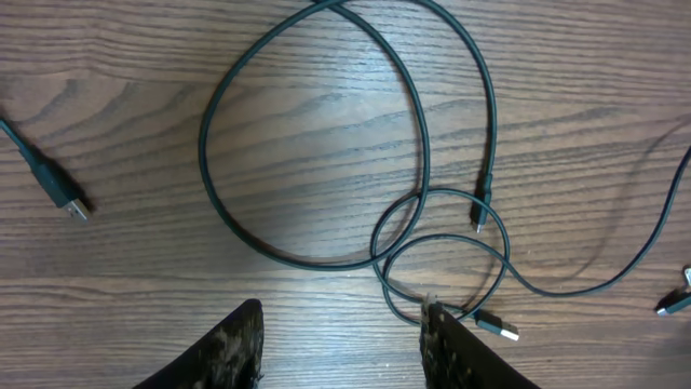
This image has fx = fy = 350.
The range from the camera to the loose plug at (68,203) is 0.201m.
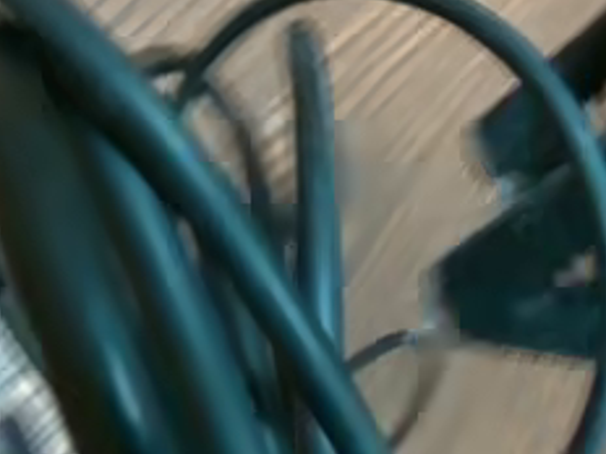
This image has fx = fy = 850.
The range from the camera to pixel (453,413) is 0.395m.
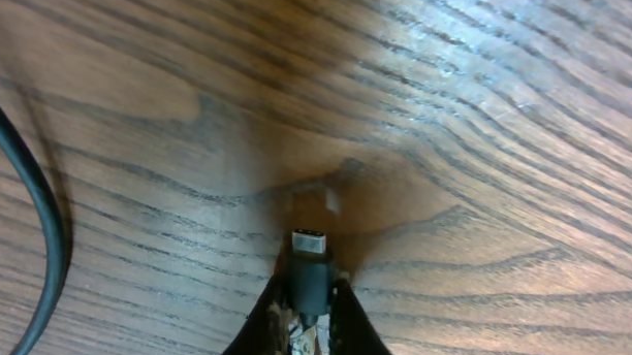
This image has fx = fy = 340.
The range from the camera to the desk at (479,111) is 0.074m.
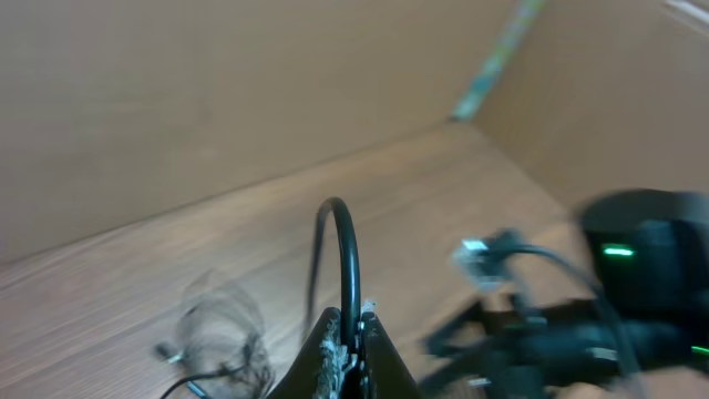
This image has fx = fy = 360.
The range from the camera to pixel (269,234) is 0.627m.
